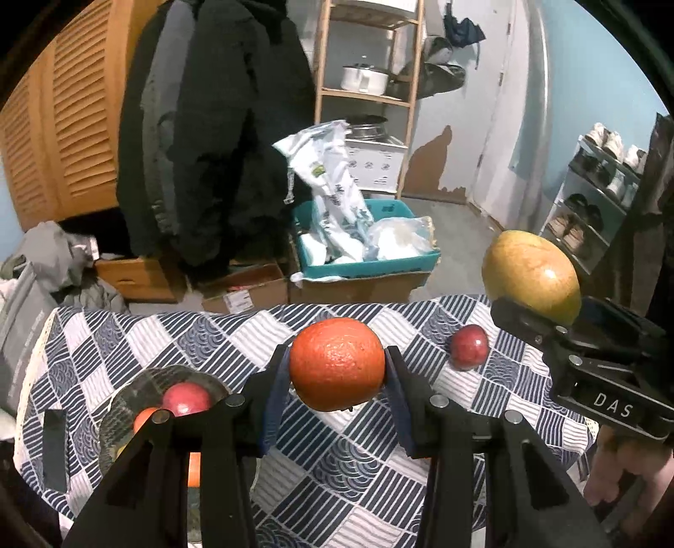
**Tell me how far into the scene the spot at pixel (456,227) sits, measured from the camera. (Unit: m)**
Depth: 1.522 meters.

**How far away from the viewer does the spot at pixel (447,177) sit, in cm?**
Estimated at 165.3 centimeters.

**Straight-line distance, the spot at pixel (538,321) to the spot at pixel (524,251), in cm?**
About 4.2 centimeters apart.

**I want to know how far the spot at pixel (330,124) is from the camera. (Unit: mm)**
Looks like 536 millimeters.

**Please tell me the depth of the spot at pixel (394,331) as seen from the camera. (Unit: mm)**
Somewhere near 423 millimeters.

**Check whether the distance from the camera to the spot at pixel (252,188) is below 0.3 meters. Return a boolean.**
false

